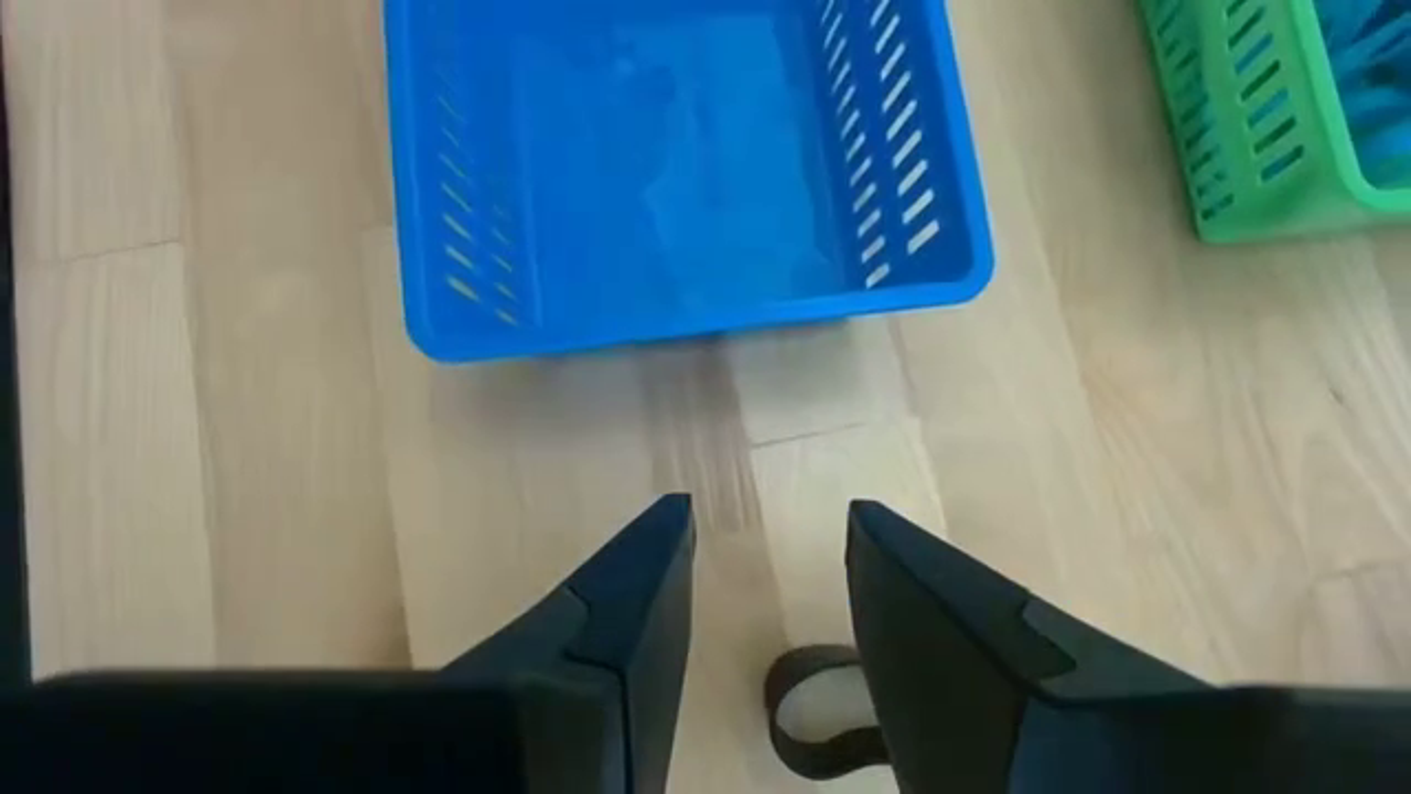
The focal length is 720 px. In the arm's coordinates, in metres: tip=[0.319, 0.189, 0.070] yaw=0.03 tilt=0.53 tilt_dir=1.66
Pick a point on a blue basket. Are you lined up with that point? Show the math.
Blue basket: pixel (688, 168)
Spot straight below the gripper: (760, 520)
Offset right in the image ≈ -0.018 m
Offset up in the image ≈ 0.097 m
Image right, in the arm's axes = (cos(yaw), sin(yaw)) = (cos(0.03), sin(0.03)) = (1.000, 0.030)
Image up, in the arm's axes = (-sin(yaw), cos(yaw)) = (-0.030, 1.000)
Move = offset right · image right + offset up · image up = -0.018 · (1.000, 0.030) + 0.097 · (-0.030, 1.000) = (-0.021, 0.096) m
Goal = tip + move = (0.319, 0.189) + (-0.021, 0.096) = (0.298, 0.285) m
Distance to move = √((-0.021)² + 0.096²) = 0.098 m
Lined up (within 0.02 m)? 0.098 ≥ 0.02, so no
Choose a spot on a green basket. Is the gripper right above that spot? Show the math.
Green basket: pixel (1275, 184)
Spot straight below the gripper: (760, 520)
Offset right in the image ≈ 0.119 m
Offset up in the image ≈ 0.076 m
Image right, in the arm's axes = (cos(yaw), sin(yaw)) = (cos(0.03), sin(0.03)) = (1.000, 0.030)
Image up, in the arm's axes = (-sin(yaw), cos(yaw)) = (-0.030, 1.000)
Move = offset right · image right + offset up · image up = 0.119 · (1.000, 0.030) + 0.076 · (-0.030, 1.000) = (0.117, 0.080) m
Goal = tip + move = (0.319, 0.189) + (0.117, 0.080) = (0.436, 0.269) m
Distance to move = √(0.117² + 0.080²) = 0.142 m
Lined up (within 0.02 m)? 0.142 ≥ 0.02, so no
